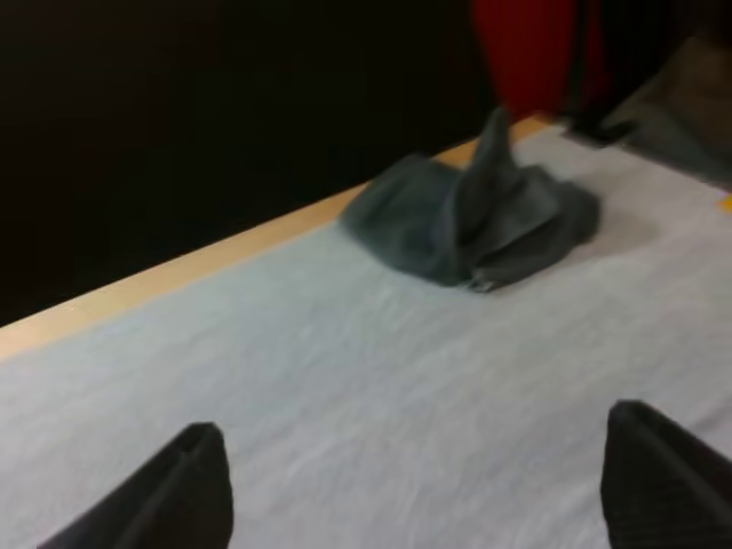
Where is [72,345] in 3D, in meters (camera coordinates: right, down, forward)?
(-0.257, 0.049, 0.585)

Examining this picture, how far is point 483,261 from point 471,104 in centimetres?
39.8

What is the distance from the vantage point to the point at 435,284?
644mm

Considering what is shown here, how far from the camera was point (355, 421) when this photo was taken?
0.503 m

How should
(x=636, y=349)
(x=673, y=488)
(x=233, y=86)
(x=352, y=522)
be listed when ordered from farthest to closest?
(x=233, y=86) → (x=636, y=349) → (x=352, y=522) → (x=673, y=488)

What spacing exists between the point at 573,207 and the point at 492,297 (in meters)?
0.139

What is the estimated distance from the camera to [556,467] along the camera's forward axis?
460 millimetres

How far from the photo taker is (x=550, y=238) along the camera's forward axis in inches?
26.13

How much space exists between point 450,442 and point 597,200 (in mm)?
334

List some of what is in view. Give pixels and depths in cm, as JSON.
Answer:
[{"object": "peak", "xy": [475, 223], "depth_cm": 67.8}]

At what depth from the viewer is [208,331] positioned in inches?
23.38

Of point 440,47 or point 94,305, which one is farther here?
point 440,47

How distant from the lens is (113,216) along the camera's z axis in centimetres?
75.3

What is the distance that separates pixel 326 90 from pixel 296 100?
0.042m

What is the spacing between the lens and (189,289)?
64.4 cm

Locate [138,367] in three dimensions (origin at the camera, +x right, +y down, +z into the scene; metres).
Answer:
(-0.193, 0.064, 0.558)

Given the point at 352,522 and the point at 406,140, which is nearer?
the point at 352,522

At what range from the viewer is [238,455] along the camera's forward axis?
0.480 meters
